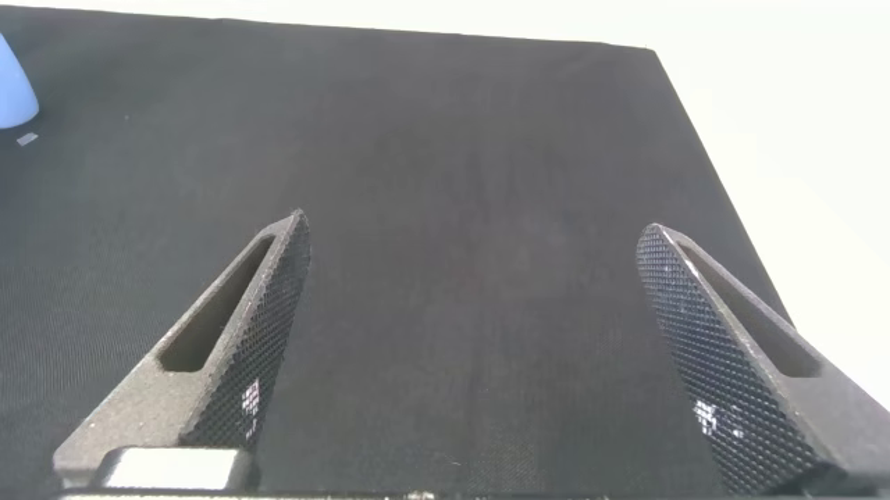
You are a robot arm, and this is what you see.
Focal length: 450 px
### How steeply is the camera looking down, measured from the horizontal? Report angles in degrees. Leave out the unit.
49

